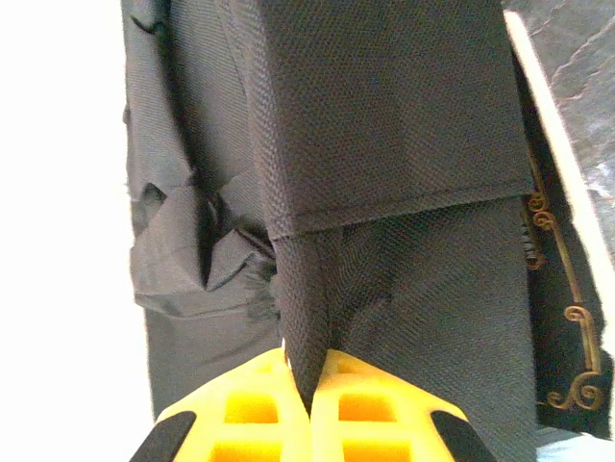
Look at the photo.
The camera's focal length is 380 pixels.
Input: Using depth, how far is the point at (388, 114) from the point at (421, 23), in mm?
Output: 29
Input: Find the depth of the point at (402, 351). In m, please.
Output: 0.105
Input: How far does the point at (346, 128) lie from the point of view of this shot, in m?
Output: 0.088
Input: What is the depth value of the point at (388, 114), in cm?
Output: 9.4
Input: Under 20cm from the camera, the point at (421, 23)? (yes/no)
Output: Yes.
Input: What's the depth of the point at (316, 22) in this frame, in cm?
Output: 8.4
